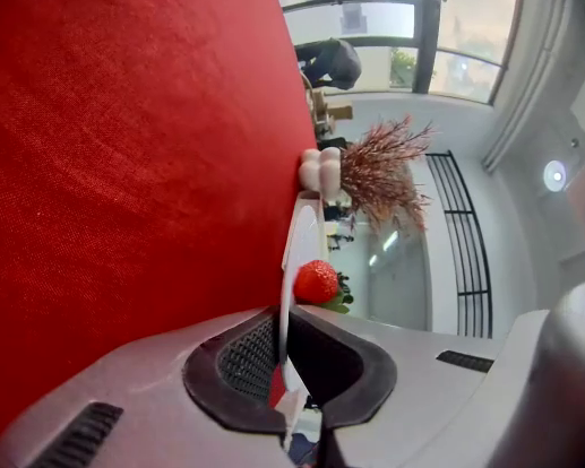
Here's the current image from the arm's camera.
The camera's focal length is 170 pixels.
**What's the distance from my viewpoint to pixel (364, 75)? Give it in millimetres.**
I'd estimate 2265 mm.

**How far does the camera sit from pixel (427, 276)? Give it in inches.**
Around 97.5 in.

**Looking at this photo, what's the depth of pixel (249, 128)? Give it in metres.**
It's 0.142 m away.

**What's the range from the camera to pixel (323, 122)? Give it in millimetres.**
It's 2598 mm away.

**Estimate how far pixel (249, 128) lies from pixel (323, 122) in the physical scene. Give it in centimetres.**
Straight line: 310.9 cm.

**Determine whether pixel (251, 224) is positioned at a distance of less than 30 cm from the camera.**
Yes

